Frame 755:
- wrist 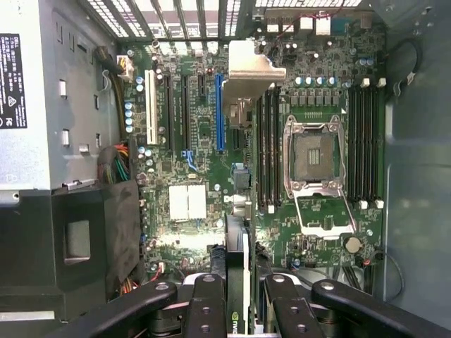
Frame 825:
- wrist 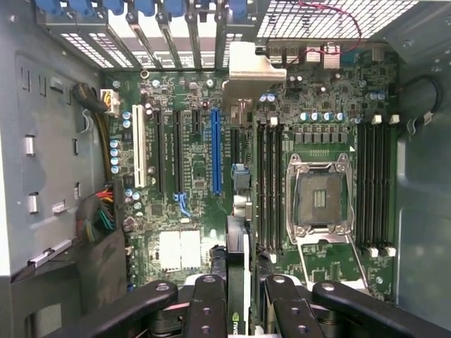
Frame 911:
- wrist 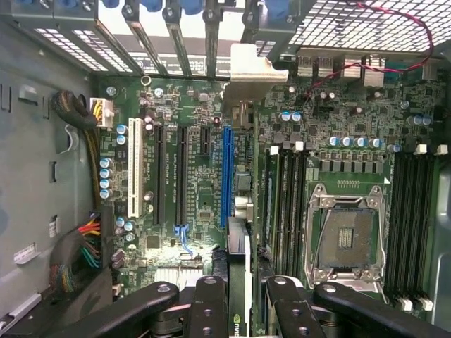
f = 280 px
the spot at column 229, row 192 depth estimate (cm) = 25.4
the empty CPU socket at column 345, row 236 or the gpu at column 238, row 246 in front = gpu
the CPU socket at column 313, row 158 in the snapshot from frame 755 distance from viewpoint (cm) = 34.4
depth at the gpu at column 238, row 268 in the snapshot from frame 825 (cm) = 13.1
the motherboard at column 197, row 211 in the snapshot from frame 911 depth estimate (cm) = 25.7
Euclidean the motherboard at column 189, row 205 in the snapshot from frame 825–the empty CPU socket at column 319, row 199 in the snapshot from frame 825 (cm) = 14.6
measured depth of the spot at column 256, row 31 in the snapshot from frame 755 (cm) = 32.6
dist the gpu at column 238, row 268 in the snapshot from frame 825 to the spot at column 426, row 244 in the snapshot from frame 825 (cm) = 24.6
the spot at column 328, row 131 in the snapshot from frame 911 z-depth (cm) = 25.7
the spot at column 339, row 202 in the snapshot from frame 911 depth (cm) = 26.1
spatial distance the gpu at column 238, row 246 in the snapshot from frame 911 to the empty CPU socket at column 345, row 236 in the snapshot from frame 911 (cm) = 17.1
